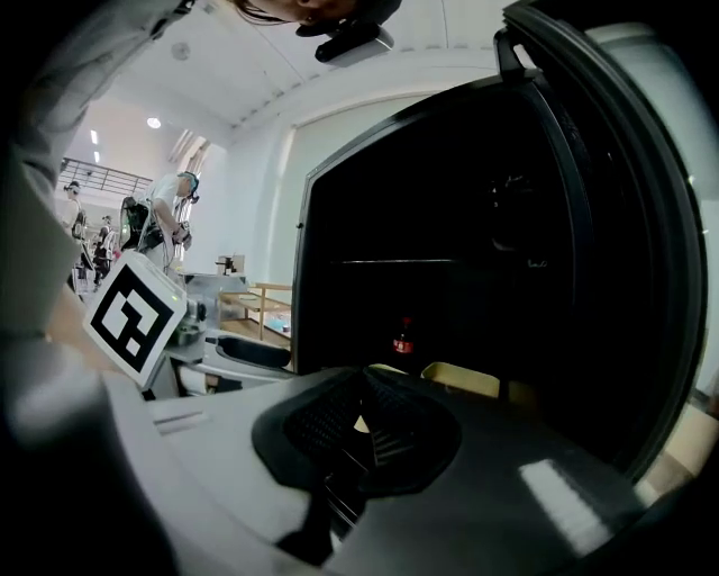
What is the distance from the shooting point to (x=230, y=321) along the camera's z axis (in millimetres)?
1169

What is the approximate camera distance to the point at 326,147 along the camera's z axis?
129.7cm

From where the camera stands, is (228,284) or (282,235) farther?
(282,235)

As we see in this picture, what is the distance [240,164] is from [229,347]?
2.418 metres

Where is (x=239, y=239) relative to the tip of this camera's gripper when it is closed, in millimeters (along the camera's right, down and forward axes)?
(-1195, -510, 1325)

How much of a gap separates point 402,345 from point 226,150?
337.1cm

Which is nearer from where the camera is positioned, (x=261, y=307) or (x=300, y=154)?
(x=261, y=307)

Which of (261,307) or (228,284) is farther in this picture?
(228,284)

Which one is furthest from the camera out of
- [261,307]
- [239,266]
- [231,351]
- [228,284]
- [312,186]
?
[239,266]

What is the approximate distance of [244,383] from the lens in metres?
0.096

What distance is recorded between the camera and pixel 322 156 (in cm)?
130.8

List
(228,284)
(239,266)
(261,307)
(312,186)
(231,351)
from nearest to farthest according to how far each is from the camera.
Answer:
(231,351)
(312,186)
(261,307)
(228,284)
(239,266)

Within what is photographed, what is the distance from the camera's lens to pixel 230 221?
1518 millimetres

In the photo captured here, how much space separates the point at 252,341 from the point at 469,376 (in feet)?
1.459

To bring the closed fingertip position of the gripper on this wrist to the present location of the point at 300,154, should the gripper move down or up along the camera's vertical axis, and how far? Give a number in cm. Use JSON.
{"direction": "up", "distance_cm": 137.5}

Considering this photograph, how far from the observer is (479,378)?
31.9cm

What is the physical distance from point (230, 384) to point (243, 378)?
10mm

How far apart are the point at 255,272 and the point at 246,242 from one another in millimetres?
300

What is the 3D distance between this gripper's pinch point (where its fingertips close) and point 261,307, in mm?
807

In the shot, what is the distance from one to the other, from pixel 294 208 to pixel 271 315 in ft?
3.297

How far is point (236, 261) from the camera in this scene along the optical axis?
136.8cm

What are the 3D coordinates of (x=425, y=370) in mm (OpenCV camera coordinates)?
(148, 199, 360)

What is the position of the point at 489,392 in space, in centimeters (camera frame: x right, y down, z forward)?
(27.6, 23.1, 28.2)

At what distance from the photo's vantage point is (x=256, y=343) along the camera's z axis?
0.624ft

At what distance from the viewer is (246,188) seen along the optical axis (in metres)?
1.431

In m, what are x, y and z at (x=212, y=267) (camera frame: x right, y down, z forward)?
(-1.793, -0.221, 1.652)
